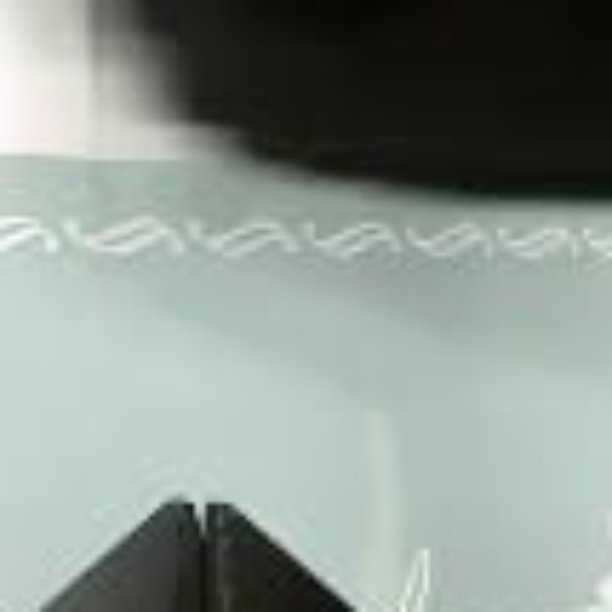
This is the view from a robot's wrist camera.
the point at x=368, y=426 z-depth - 15.2 inches
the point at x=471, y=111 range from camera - 16.0 inches
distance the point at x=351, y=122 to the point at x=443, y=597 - 5.5 inches
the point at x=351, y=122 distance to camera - 15.0 inches
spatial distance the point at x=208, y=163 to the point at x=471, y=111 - 3.6 inches
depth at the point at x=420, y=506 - 15.6 inches
